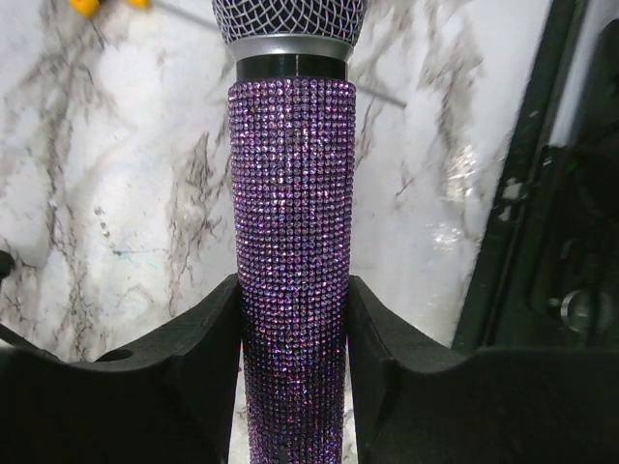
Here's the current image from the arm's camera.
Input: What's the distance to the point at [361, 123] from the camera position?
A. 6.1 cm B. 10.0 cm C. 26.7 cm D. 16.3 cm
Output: C
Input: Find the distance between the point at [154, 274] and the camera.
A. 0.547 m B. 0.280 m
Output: B
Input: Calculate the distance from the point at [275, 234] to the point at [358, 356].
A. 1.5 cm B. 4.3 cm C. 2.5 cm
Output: B
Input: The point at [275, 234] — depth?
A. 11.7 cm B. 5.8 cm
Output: A
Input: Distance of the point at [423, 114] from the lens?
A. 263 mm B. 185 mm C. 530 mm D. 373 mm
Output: A
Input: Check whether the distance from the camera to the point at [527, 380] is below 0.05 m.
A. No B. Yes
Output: B
